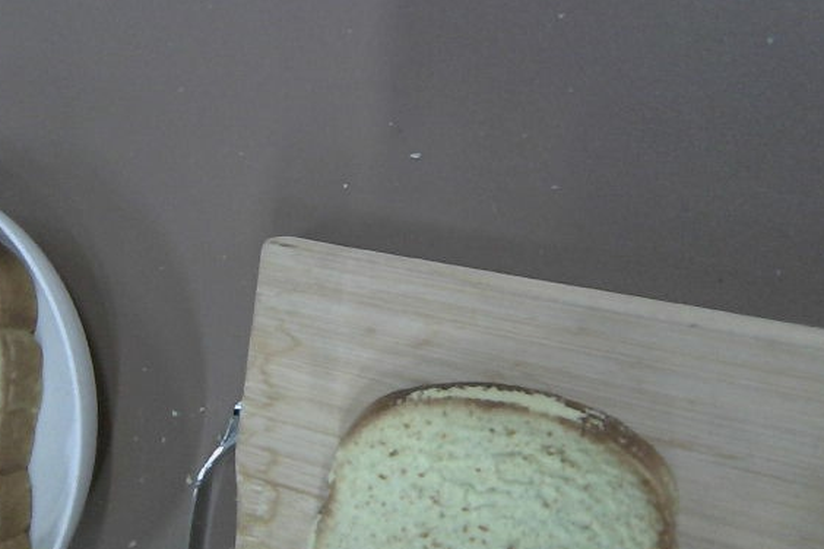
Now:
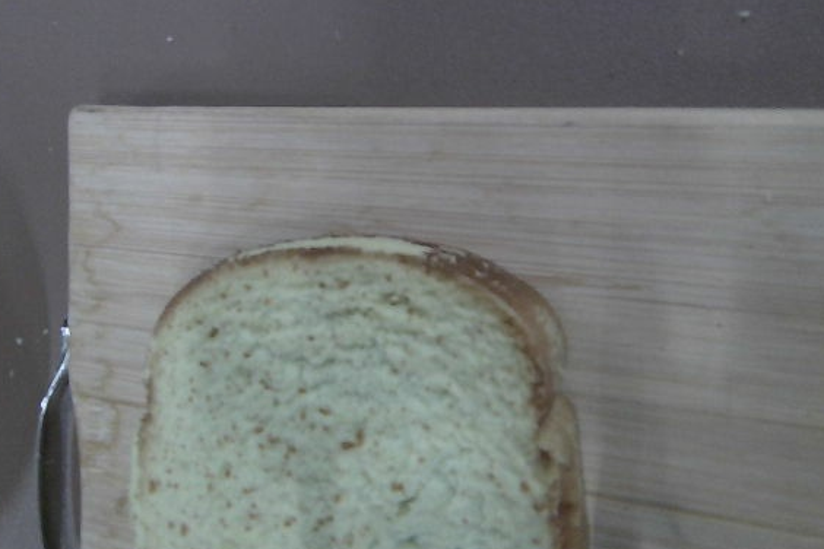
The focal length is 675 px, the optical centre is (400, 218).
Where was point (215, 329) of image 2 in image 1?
[395, 450]
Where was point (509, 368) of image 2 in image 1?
[641, 517]
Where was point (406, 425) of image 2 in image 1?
[552, 548]
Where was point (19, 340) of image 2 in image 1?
[175, 413]
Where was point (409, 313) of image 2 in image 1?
[563, 462]
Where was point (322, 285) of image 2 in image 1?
[492, 430]
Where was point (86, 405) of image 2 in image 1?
[249, 483]
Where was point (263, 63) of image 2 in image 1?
[428, 220]
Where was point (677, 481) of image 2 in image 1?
out of view
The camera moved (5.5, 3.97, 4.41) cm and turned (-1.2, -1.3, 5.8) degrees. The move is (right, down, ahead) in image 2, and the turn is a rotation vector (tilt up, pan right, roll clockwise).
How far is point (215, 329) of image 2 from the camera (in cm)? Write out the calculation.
In image 1: (395, 450)
Lens distortion: small
Corrected for the turn = (395, 450) rotated by (1.2, 1.3, -5.8) degrees = (433, 433)
Disparity in x = 433 - 215 = 218 px
Pixels from centre = 433 - 400 = 33 px
Depth = (focal length * move right - pixels from centre * move ahead) / disparity = (675 * 5.5 - 33 * 4.41) / 218 = (3712.5 - 145.53) / 218 = 3566.97 / 218 = 16.4 cm
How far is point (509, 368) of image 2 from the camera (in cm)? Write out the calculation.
In image 1: (641, 517)
Lens distortion: small
Corrected for the turn = (641, 517) rotated by (1.2, 1.3, -5.8) degrees = (685, 476)
Disparity in x = 685 - 509 = 176 px
Pixels from centre = 685 - 400 = 285 px
Depth = (focal length * move right - pixels from centre * move ahead) / disparity = (675 * 5.5 - 285 * 4.41) / 176 = (3712.5 - 1256.85) / 176 = 2455.65 / 176 = 14.0 cm
